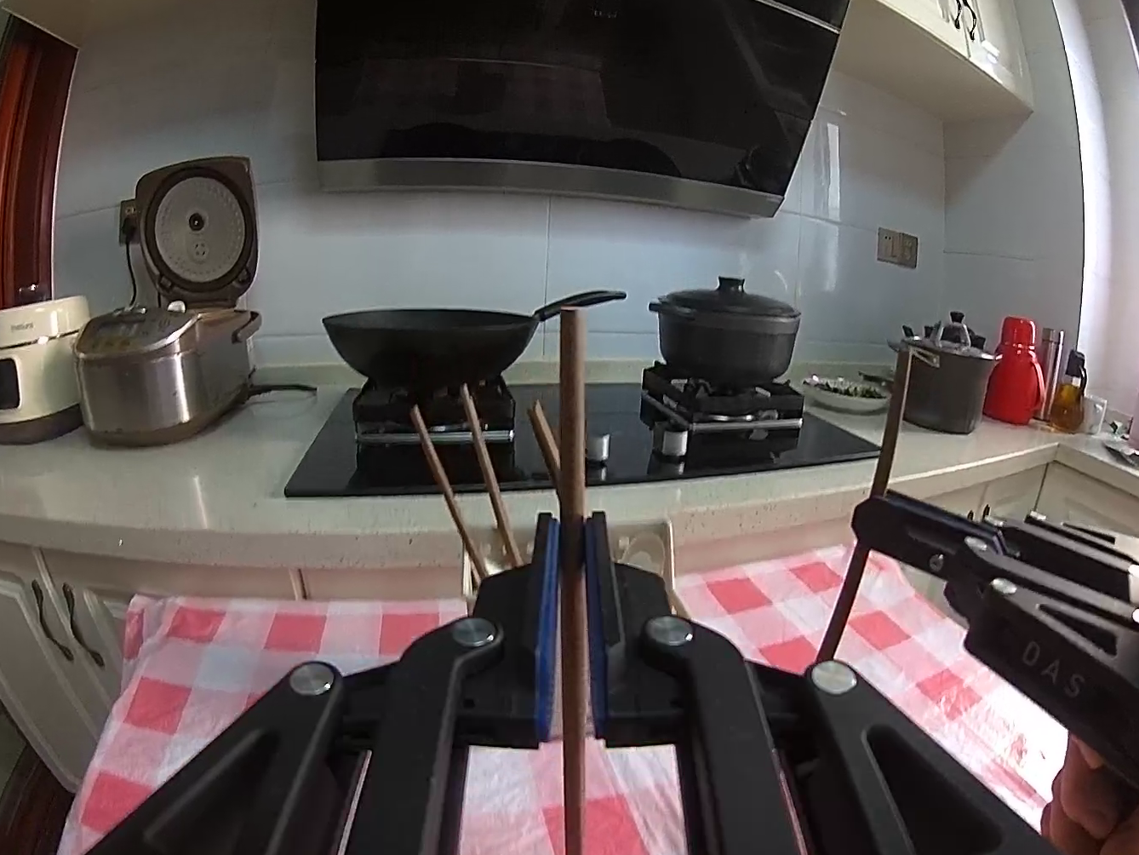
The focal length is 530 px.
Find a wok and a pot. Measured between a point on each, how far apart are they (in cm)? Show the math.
Wok: pixel (420, 350), depth ≈ 61.7 cm
Pot: pixel (728, 335), depth ≈ 73.5 cm
Gap across the image ≈ 41.0 cm
Depth gap = 73.5 - 61.7 = 11.8 cm
Distance = √(gap across the image² + depth gap²) = √(41.0² + 11.8²) = 42.7 cm
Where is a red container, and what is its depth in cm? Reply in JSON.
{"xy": [1016, 388], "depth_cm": 86.5}
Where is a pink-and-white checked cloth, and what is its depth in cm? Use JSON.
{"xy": [198, 657], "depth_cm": 34.7}
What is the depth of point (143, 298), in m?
0.79
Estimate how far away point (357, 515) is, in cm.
46.6
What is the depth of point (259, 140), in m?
0.81
